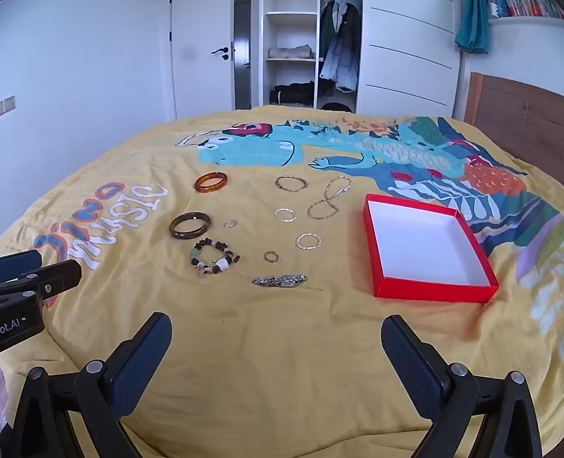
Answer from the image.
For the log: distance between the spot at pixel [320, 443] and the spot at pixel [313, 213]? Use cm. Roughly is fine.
37

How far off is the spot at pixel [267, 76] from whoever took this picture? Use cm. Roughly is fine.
155

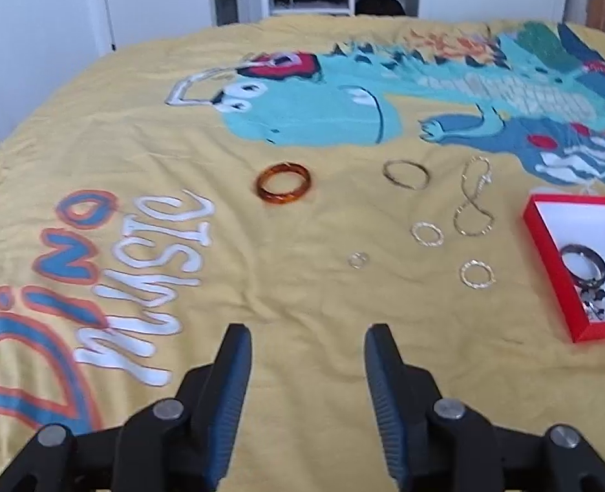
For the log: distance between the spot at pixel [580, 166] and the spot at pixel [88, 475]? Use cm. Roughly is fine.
73

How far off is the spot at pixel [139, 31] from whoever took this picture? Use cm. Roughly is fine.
192

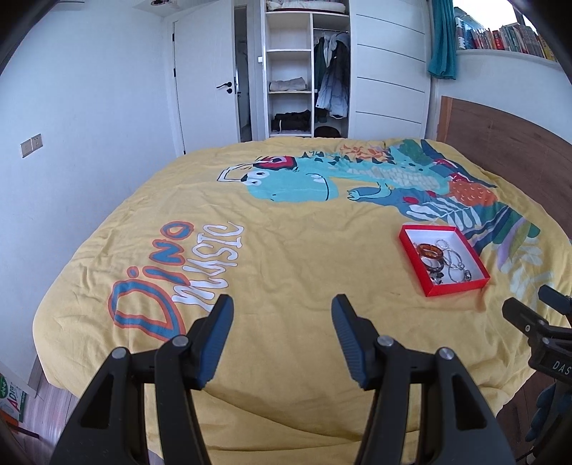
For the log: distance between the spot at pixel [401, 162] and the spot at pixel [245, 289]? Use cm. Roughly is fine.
108

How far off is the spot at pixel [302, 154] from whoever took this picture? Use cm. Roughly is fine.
103

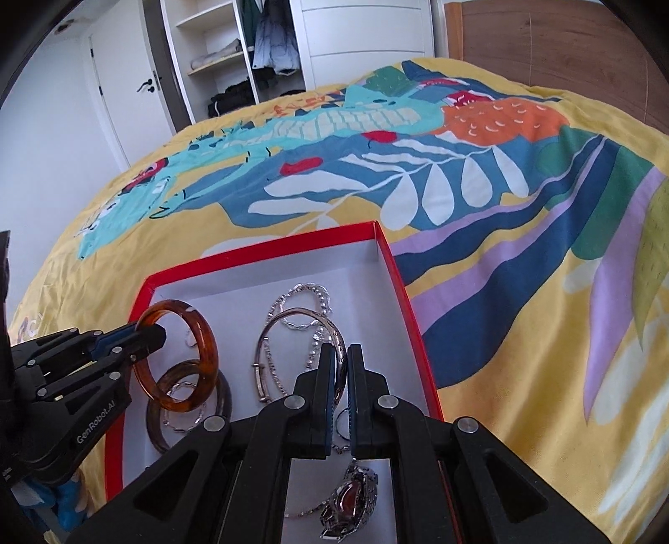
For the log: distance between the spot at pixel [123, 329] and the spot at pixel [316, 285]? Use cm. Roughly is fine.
15

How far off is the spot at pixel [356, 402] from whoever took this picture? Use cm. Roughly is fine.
8

